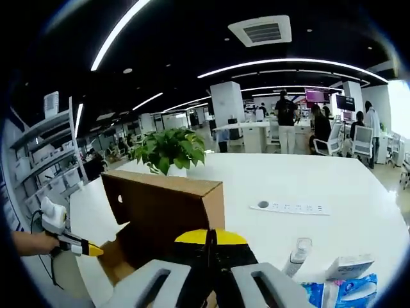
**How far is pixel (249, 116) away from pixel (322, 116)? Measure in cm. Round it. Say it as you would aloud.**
three hundred forty-five centimetres

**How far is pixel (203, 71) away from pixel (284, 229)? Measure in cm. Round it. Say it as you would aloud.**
four hundred fifty-two centimetres

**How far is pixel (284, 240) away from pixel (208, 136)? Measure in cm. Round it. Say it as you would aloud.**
five hundred eighteen centimetres

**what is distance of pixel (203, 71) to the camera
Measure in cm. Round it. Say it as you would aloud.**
three hundred fifty-one centimetres

